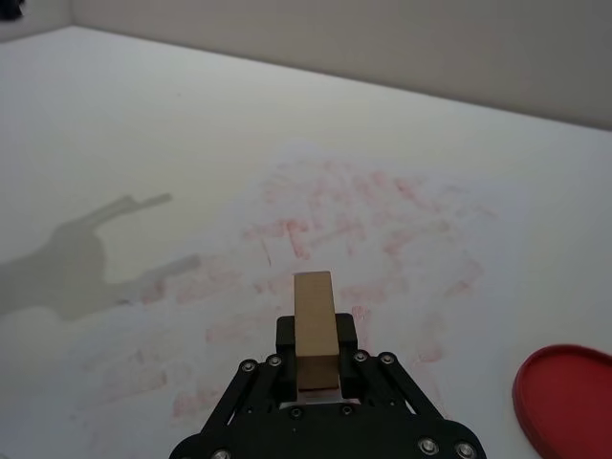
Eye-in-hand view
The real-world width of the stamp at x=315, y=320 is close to 1.8 cm.
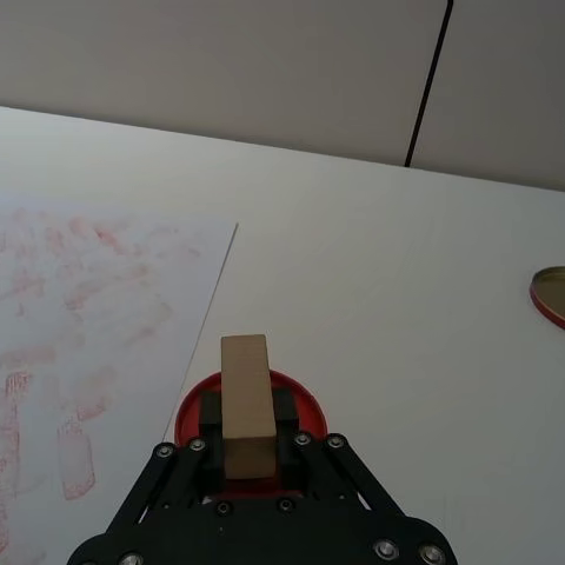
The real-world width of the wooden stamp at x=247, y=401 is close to 1.8 cm.
